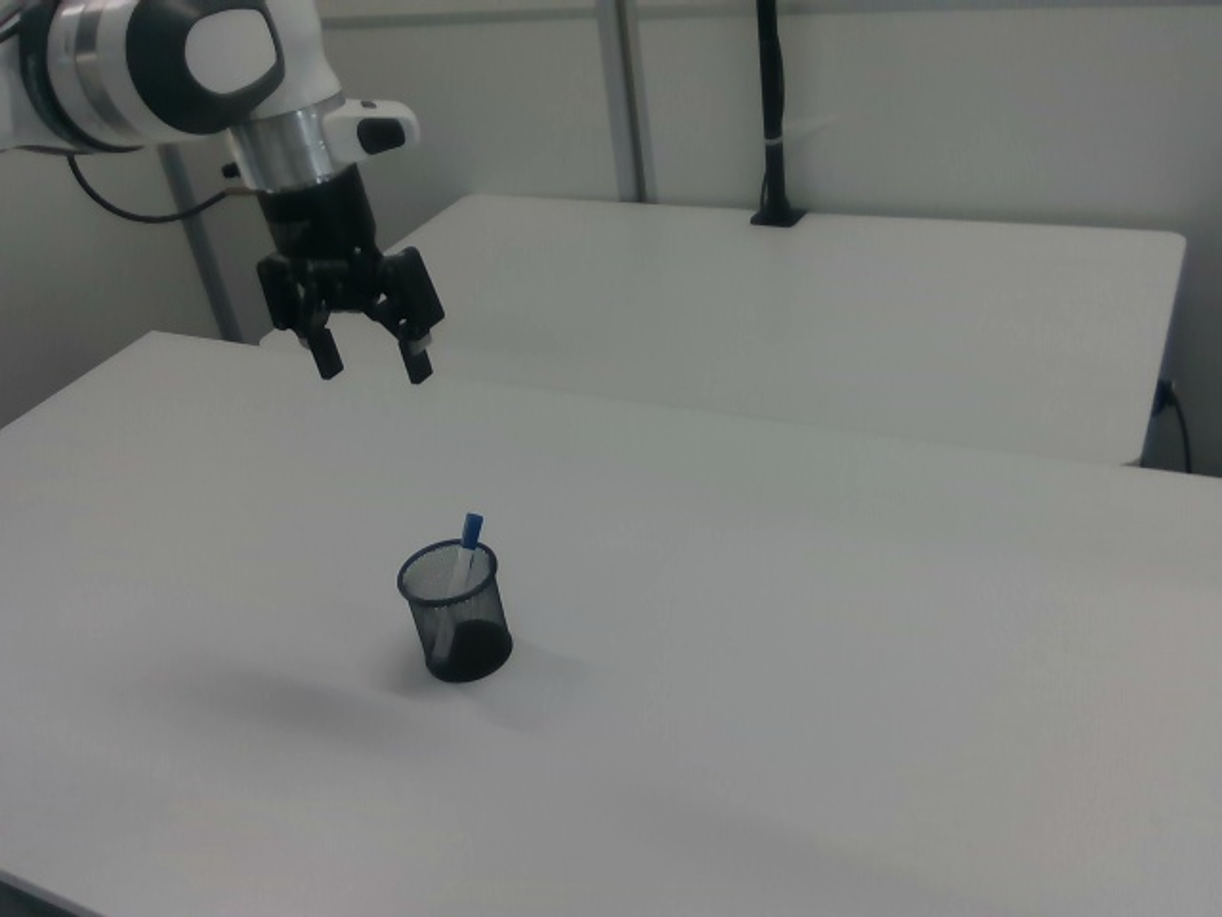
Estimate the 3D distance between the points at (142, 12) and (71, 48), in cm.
5.6
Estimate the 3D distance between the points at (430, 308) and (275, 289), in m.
0.133
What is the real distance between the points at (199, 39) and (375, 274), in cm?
21.1
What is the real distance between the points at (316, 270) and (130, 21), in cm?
23.6
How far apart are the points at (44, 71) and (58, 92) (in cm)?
1.4
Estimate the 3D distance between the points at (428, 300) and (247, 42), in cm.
22.1
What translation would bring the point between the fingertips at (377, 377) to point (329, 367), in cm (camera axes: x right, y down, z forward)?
-4.1, -0.9, 1.4
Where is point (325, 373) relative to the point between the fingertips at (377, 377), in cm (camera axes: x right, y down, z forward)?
-4.4, -0.4, 1.1
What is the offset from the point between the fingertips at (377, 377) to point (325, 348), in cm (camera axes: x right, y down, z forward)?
-4.3, -2.4, 0.9
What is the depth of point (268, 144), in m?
0.784
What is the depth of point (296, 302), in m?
0.927
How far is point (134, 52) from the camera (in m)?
0.671
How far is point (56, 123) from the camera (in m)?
0.729
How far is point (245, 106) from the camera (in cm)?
73.3
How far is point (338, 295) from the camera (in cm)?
87.4
